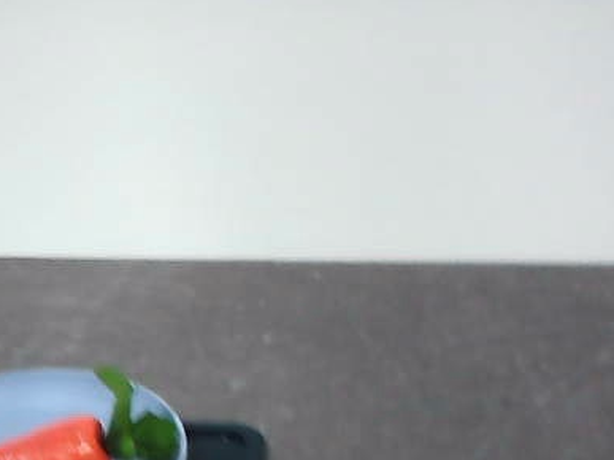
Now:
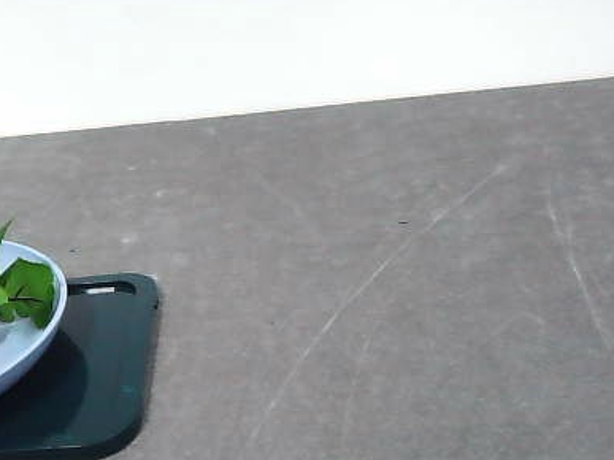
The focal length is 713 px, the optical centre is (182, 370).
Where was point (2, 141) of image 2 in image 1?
[121, 263]
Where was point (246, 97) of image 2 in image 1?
[353, 246]
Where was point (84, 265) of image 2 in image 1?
[195, 407]
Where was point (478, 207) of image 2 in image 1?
[580, 395]
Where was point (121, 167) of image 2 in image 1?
[231, 305]
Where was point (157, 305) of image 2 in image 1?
out of view
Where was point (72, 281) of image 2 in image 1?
[186, 428]
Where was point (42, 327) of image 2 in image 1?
out of view
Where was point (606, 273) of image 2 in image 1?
out of view
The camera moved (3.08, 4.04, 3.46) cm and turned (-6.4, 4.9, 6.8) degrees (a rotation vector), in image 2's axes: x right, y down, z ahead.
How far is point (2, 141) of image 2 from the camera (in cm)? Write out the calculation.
Match in image 1: (121, 263)
Lens distortion: small
Without the rotation = (121, 263) rotated by (6.4, -4.9, -6.8) degrees = (39, 190)
Parallax in y = 190 - 141 = 49 px
Pixels from centre = 190 - 370 = -180 px
Depth = (focal length * move down - pixels from centre * move ahead) / parallax = (713 * 4.04 - (-180) * 3.46) / 49 = (2880.52 - (-622.8)) / 49 = 3503.32 / 49 = 71.5 cm
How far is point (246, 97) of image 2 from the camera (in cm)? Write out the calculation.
Match in image 1: (353, 246)
Lens distortion: small
Without the rotation = (353, 246) rotated by (6.4, -4.9, -6.8) degrees = (273, 149)
Parallax in y = 149 - 97 = 52 px
Pixels from centre = 149 - 370 = -221 px
Depth = (focal length * move down - pixels from centre * move ahead) / parallax = (713 * 4.04 - (-221) * 3.46) / 52 = (2880.52 - (-764.66)) / 52 = 3645.18 / 52 = 70.1 cm
